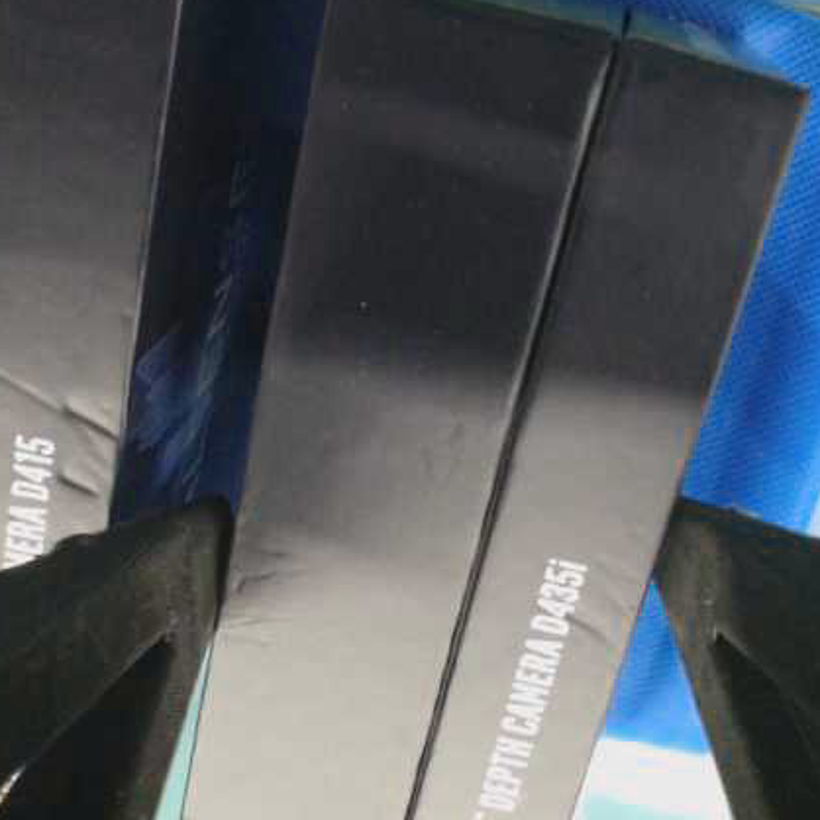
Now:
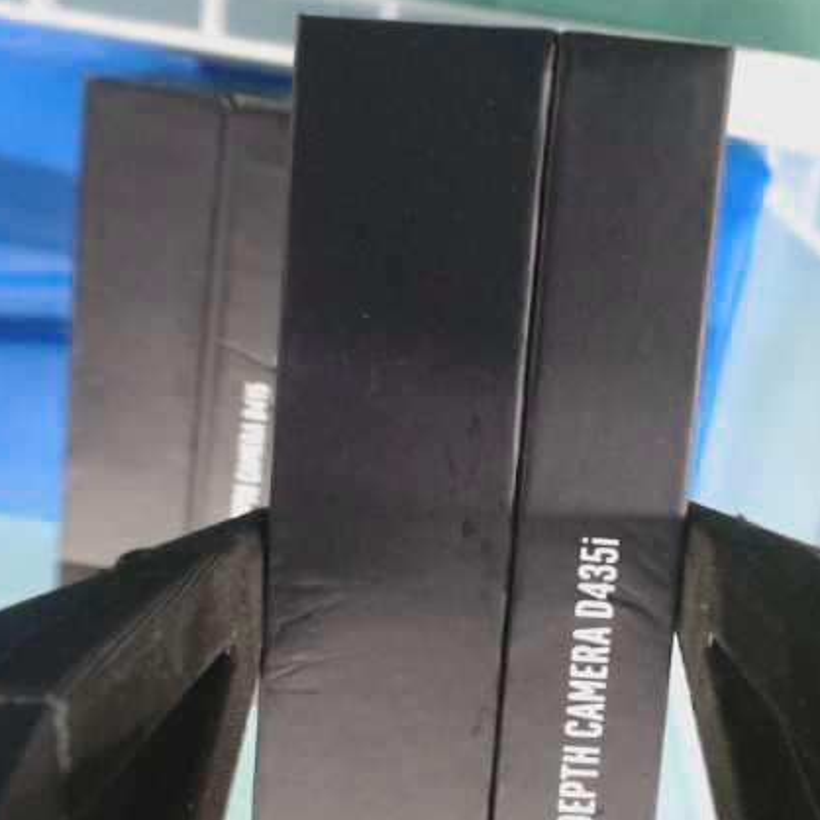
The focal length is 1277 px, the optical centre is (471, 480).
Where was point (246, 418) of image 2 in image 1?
[16, 497]
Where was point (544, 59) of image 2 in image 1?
moved
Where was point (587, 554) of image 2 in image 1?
moved
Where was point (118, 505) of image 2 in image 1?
out of view
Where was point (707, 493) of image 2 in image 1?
hidden
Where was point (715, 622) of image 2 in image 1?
on the gripper
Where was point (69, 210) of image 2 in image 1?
out of view
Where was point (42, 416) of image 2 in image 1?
out of view
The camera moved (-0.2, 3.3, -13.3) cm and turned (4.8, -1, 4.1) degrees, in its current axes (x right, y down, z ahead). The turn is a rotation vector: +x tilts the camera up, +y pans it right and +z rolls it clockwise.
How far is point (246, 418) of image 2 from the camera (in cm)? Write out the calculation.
Match in image 1: (16, 497)
Lens distortion: small
Corrected for the turn = (16, 497) rotated by (-4.8, 1, -4.1) degrees = (45, 636)
Shift in y = 636 - 418 = 218 px
Pixels from centre = 636 - 480 = 156 px
Depth = (focal length · move down - pixels from centre · move ahead) / shift = (1277 · 3.3 - 156 · (-13.3)) / 218 = (4214.1 - (-2074.8)) / 218 = 6288.9 / 218 = 28.8 cm
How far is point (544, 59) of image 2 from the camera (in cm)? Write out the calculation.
Match in image 1: it moved, so can't triangulate
Depth ≈ 13.1 cm
